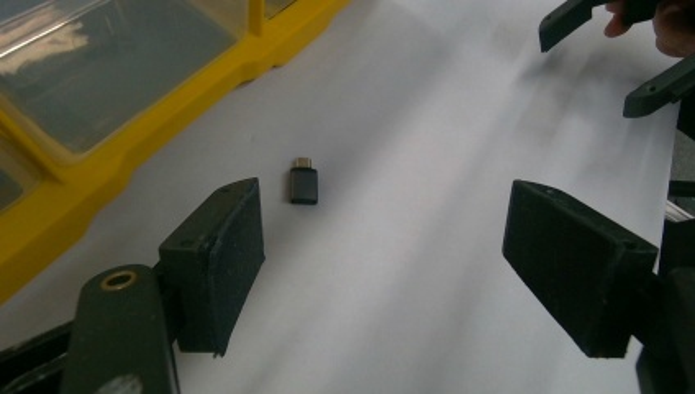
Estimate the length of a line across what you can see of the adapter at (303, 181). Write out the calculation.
Real size ≈ 1.4 cm
Endpoints: (289, 181), (317, 181)
Apparent size = 317 − 289 = 28 px
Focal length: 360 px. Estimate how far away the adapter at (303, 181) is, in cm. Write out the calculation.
Distance from the camera = focal length × real size ÷ apparent size = 360 × 1.4 ÷ 28 = 18.0 cm
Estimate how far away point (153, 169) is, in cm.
17.9
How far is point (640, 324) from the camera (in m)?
0.07
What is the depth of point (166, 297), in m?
0.07
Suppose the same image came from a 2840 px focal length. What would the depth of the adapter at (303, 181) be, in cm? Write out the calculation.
Distance from the camera = focal length × real size ÷ apparent size = 2840 × 1.4 ÷ 28 = 142.0 cm
